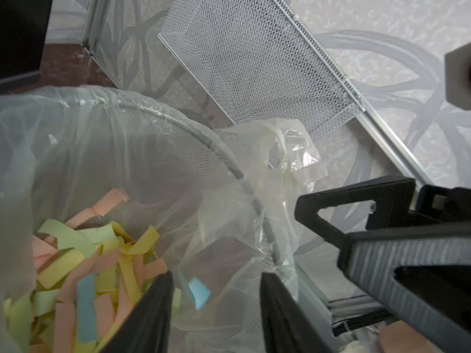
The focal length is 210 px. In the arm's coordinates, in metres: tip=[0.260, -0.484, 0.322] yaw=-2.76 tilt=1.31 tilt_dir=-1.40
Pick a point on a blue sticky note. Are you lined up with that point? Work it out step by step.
Blue sticky note: pixel (86, 285)
Spot straight below the gripper: (88, 340)
Gap right in the image ~ -0.021 m
Gap up in the image ~ 0.048 m
Image right, in the arm's axes = (cos(yaw), sin(yaw)) = (cos(-2.76), sin(-2.76)) = (-0.928, -0.372)
Image up, in the arm's axes = (-sin(yaw), cos(yaw)) = (0.372, -0.928)
Move = gap right * image right + gap up * image up = -0.021 * (-0.928, -0.372) + 0.048 * (0.372, -0.928) = (0.037, -0.037) m
Goal = tip + move = (0.260, -0.484) + (0.037, -0.037) = (0.297, -0.521) m
Distance to move = sqrt(0.037**2 + (-0.037)**2) = 0.052 m
Lined up (within 0.02 m)? 0.052 >= 0.02, so no
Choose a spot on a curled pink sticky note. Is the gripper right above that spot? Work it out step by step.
Curled pink sticky note: pixel (157, 265)
Spot straight below the gripper: (88, 340)
Gap right in the image ~ 0.062 m
Gap up in the image ~ 0.086 m
Image right, in the arm's axes = (cos(yaw), sin(yaw)) = (cos(-2.76), sin(-2.76)) = (-0.928, -0.372)
Image up, in the arm's axes = (-sin(yaw), cos(yaw)) = (0.372, -0.928)
Move = gap right * image right + gap up * image up = 0.062 * (-0.928, -0.372) + 0.086 * (0.372, -0.928) = (-0.026, -0.103) m
Goal = tip + move = (0.260, -0.484) + (-0.026, -0.103) = (0.234, -0.587) m
Distance to move = sqrt((-0.026)**2 + (-0.103)**2) = 0.106 m
Lined up (within 0.02 m)? 0.106 >= 0.02, so no
